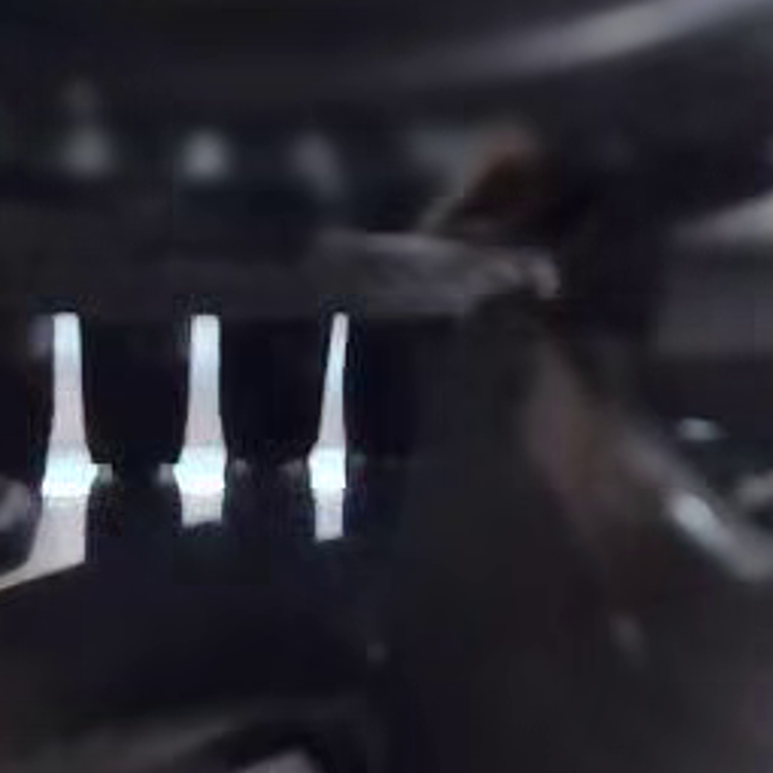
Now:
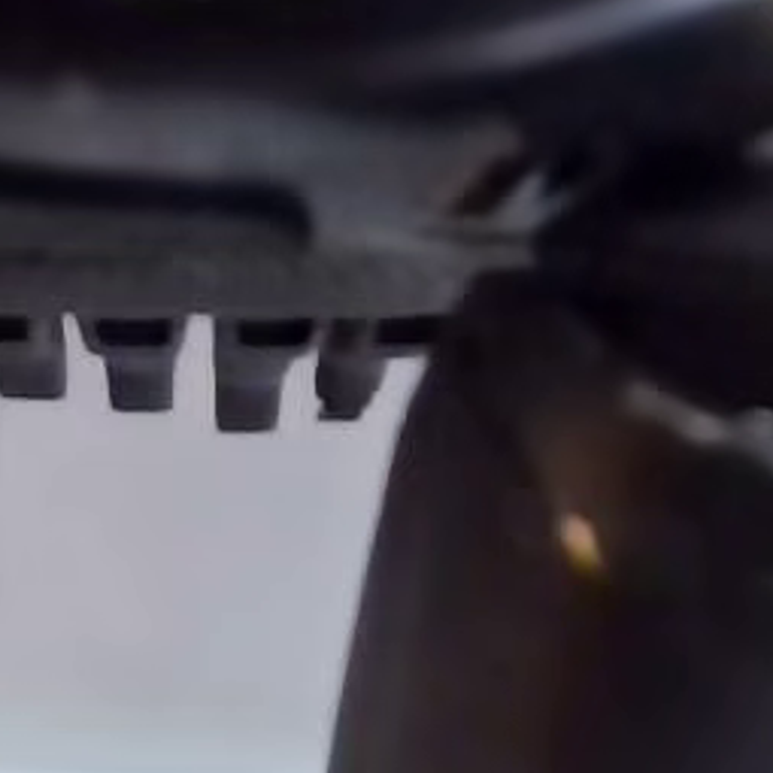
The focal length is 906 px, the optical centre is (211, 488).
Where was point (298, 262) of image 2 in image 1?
on the gripper
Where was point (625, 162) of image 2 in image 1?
on the gripper
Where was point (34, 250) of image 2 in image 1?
on the gripper
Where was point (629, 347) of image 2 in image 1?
on the gripper
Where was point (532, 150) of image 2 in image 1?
on the gripper
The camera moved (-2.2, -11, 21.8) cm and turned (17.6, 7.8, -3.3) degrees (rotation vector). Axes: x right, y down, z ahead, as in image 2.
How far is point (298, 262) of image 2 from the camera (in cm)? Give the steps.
Match in image 1: it moves with the camera, so can't triangulate
Depth by eye ≈ 6.0 cm
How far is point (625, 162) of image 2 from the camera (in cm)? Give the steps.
Match in image 1: it moves with the camera, so can't triangulate
Depth by eye ≈ 4.5 cm
